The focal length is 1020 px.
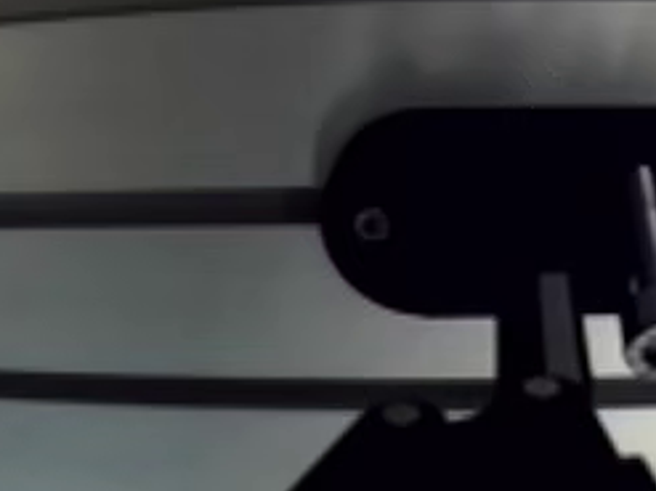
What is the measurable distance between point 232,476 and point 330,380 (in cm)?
4.1

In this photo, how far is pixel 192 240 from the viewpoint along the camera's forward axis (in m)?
0.237

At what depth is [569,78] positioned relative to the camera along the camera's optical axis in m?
0.208

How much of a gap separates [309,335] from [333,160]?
0.045 m

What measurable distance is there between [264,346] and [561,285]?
0.098m

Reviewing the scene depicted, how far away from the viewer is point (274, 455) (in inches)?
10.25

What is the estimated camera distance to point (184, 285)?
243mm

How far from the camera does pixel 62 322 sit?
0.253m

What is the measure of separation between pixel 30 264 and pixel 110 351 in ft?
0.098

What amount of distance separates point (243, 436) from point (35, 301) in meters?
0.063

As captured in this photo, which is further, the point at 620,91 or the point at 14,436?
the point at 14,436

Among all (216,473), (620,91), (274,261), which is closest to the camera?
(620,91)

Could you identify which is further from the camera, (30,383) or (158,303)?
(30,383)

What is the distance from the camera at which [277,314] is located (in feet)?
0.794

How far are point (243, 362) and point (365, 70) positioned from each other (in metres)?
0.080

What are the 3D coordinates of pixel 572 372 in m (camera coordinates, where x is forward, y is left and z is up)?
(0.140, -0.034, -0.018)

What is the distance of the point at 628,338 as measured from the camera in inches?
6.75

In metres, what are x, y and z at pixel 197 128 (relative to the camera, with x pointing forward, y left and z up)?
(0.225, 0.029, 0.026)

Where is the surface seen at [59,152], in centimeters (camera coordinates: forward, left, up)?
(23.2, 6.3, 2.1)

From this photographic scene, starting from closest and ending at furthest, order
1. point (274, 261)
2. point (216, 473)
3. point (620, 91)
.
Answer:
1. point (620, 91)
2. point (274, 261)
3. point (216, 473)

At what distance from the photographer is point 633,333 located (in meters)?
0.169

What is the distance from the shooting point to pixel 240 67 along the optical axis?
0.714 ft
